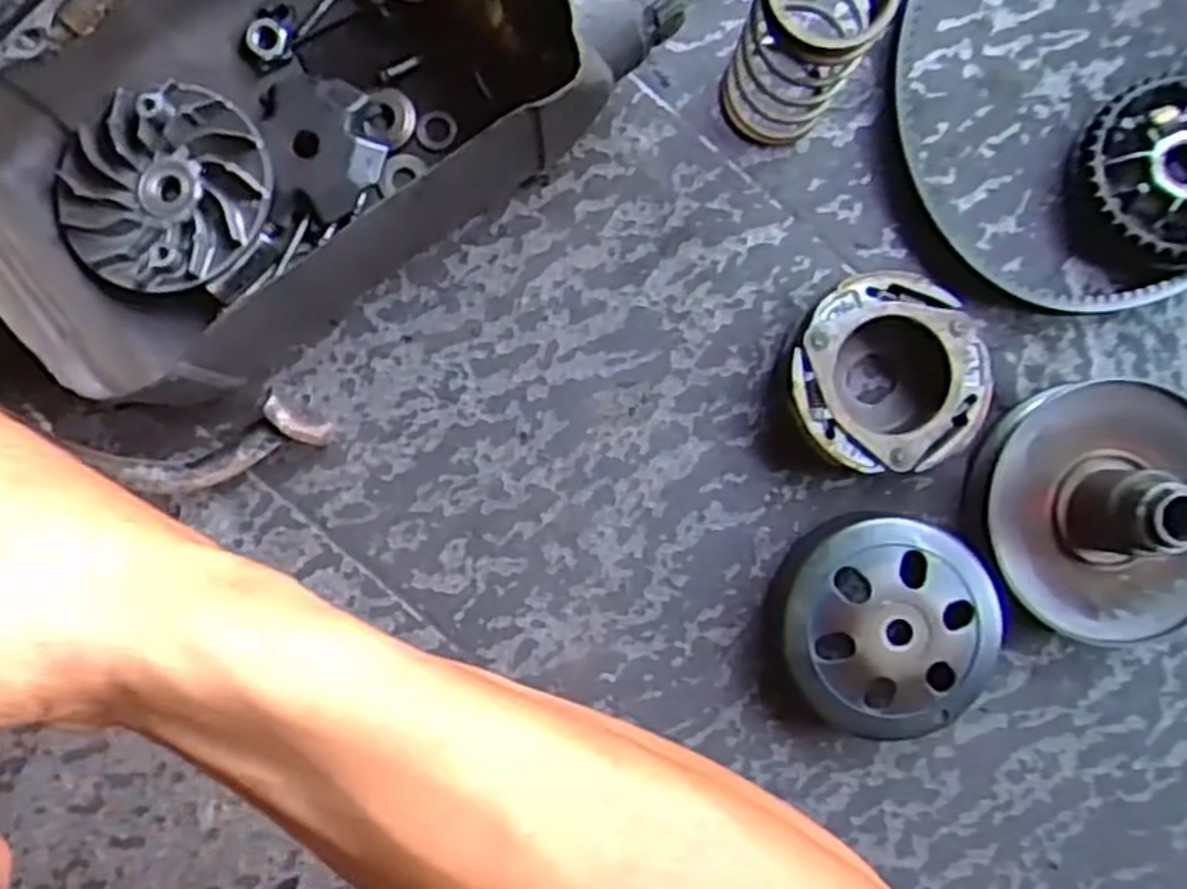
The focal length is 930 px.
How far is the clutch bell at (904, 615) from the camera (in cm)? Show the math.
Edge pixels: (888, 515), (888, 740)
Real span ≈ 12.1 cm
Span in pixels = 740 − 515 = 225 px
Depth = focal length × real span / span in pixels = 930 × 12.1 / 225 = 50.0 cm
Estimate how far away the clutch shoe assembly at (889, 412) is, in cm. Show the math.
Edge pixels: (788, 373), (992, 373)
Real span ≈ 11.0 cm
Span in pixels = 992 − 788 = 204 px
Depth = focal length × real span / span in pixels = 930 × 11.0 / 204 = 50.1 cm
